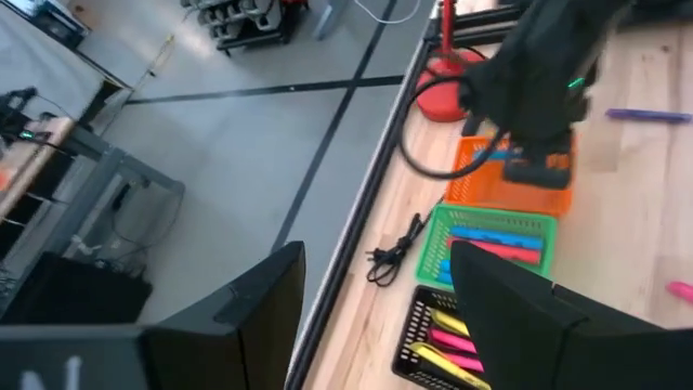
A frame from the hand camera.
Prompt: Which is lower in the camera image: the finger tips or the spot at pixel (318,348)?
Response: In the camera image, the spot at pixel (318,348) appears lower than the finger tips.

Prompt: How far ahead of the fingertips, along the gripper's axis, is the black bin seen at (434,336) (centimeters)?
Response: 27.0 centimeters forward.

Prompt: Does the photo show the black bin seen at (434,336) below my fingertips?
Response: Yes.

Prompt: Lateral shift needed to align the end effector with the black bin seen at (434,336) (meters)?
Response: That's 0.100 meters right.

